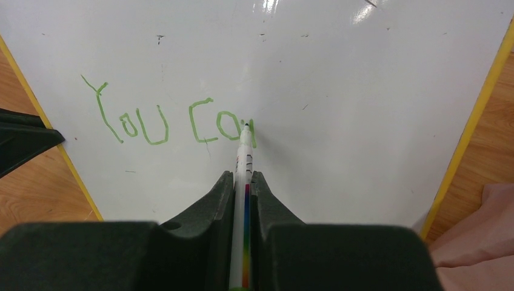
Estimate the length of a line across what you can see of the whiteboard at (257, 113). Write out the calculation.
Real span ≈ 33.5 cm
Edges: (45, 113), (470, 113)
Apparent span = 470 - 45 = 425 px
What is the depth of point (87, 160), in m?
0.257
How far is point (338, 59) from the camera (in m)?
0.163
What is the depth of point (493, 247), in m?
0.150
